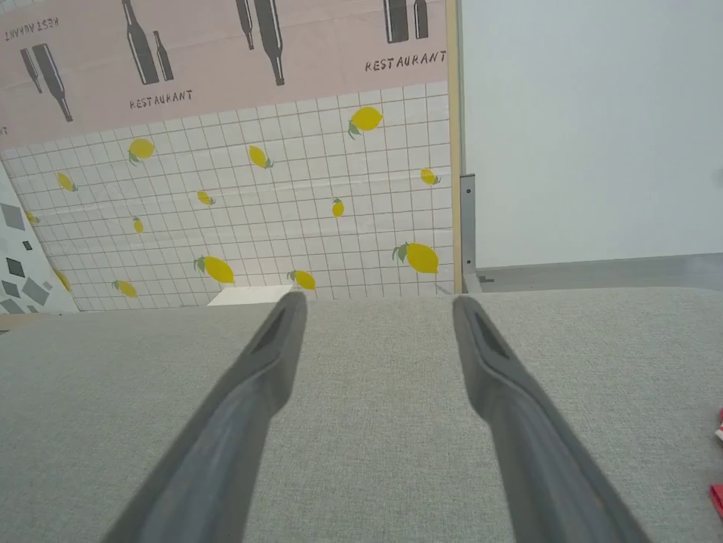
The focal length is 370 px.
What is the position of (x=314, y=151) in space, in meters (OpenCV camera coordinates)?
(-0.111, -0.286, 0.888)

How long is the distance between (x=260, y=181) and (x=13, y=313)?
1.136m

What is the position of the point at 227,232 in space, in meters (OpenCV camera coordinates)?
(-0.369, -0.107, 1.025)

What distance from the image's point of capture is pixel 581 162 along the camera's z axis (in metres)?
0.966

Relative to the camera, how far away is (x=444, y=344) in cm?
37.4

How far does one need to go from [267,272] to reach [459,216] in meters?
0.548

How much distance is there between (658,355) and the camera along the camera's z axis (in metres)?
0.325

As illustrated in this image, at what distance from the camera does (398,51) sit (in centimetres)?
77.0

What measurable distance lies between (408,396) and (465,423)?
0.172ft

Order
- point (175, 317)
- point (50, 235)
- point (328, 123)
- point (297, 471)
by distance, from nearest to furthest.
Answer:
point (297, 471) < point (175, 317) < point (328, 123) < point (50, 235)

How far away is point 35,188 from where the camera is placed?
105.8 centimetres

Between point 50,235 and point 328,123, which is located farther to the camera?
point 50,235

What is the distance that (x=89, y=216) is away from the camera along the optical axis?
1.070 metres

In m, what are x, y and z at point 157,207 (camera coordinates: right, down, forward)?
(-0.563, -0.176, 1.023)

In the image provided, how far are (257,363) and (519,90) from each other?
1.046 metres

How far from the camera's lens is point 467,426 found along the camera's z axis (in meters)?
0.276

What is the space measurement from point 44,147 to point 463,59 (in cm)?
113.7

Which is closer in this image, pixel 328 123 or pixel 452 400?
pixel 452 400

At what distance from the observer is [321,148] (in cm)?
88.4

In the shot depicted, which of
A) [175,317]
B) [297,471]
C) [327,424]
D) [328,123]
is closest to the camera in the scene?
[297,471]

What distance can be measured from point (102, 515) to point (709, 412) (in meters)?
0.444

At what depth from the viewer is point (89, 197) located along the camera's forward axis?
3.419ft

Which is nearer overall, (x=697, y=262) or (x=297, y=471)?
(x=297, y=471)
